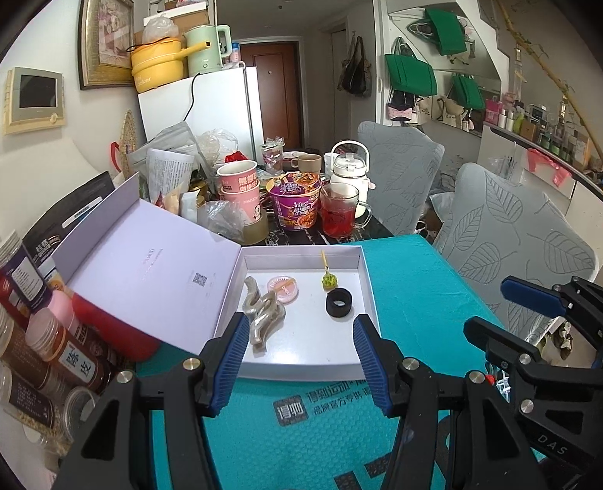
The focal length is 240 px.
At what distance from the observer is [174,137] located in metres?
0.48

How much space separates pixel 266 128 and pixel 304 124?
2.078 feet

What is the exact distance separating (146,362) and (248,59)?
3994 mm

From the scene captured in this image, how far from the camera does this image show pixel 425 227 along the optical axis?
163.5 centimetres

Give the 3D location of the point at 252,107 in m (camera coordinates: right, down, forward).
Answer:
(-0.203, -0.584, 0.869)

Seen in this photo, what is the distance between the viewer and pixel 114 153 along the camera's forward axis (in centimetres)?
61.1

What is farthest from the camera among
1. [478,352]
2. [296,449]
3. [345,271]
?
[345,271]

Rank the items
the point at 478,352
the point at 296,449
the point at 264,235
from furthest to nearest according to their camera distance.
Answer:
the point at 264,235
the point at 478,352
the point at 296,449

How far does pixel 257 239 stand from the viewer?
1.799 ft

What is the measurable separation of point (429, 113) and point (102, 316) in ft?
8.05

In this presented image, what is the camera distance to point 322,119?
10.016 ft

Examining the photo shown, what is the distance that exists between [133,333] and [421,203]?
81.3cm

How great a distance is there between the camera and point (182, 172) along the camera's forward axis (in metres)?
0.48

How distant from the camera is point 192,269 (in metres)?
0.33

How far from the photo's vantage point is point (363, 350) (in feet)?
0.31

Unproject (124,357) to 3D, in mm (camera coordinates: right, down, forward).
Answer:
(-299, 187, 284)

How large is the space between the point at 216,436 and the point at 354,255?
370mm

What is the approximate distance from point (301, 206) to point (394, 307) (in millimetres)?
297

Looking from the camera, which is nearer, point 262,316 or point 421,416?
point 421,416

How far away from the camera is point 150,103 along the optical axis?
2.266 feet

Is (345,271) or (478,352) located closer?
(478,352)

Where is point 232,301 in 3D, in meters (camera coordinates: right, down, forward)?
(-0.111, 0.090, 0.362)

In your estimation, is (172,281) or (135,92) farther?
(135,92)
